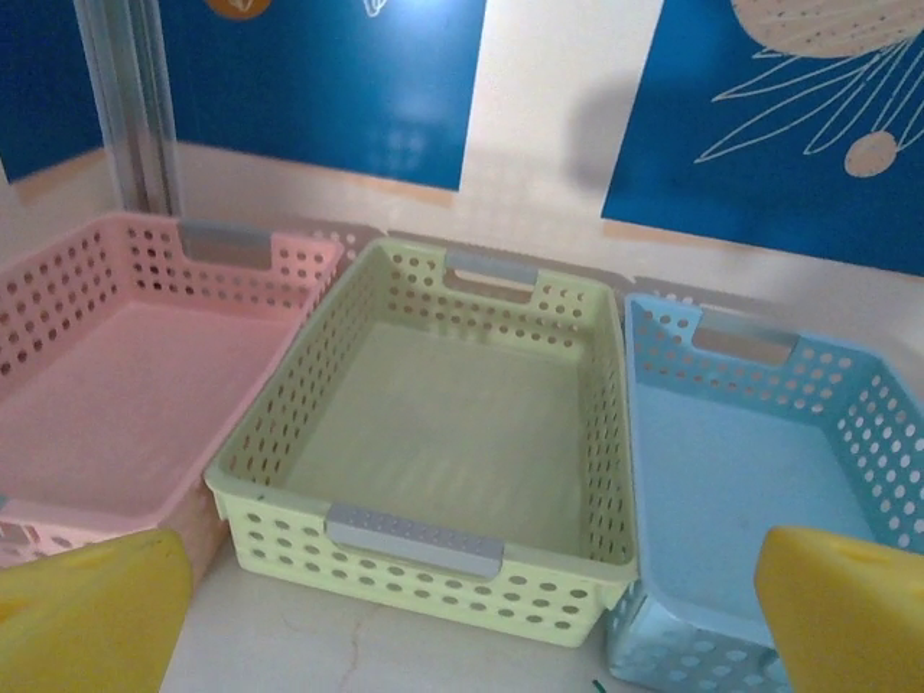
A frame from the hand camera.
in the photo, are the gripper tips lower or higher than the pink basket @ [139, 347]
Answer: Lower.
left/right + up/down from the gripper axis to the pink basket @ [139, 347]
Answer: Left by 26 centimetres and down by 12 centimetres.
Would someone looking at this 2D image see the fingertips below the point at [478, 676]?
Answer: No.
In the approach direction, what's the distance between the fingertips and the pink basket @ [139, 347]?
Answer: 33 centimetres.
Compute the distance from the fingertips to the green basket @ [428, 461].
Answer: 30 centimetres.
